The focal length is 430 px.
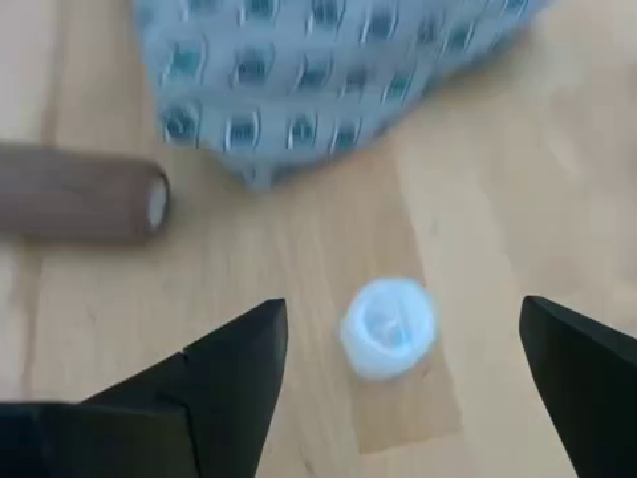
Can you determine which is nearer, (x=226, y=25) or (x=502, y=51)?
(x=226, y=25)

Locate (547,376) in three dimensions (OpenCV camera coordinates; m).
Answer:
(0.049, 0.030, 0.087)

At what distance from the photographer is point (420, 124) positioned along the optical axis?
256 millimetres

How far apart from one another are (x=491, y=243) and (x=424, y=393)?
0.290 feet

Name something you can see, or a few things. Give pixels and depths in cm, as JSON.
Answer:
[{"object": "vial", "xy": [388, 327], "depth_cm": 20.2}]

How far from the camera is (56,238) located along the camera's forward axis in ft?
0.768

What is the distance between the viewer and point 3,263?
0.230m

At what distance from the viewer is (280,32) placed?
20.0 centimetres

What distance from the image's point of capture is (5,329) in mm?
217

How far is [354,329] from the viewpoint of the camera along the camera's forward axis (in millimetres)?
203

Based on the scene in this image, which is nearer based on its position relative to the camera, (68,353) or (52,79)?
(68,353)

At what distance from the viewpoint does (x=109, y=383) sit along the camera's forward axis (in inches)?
8.14

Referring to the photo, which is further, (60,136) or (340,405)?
(60,136)

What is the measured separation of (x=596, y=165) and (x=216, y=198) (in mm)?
225

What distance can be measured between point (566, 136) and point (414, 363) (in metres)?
0.171

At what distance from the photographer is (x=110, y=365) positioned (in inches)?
8.25

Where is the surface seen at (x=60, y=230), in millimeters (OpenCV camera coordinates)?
(-120, -4, 211)

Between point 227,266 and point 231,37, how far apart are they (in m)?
0.109
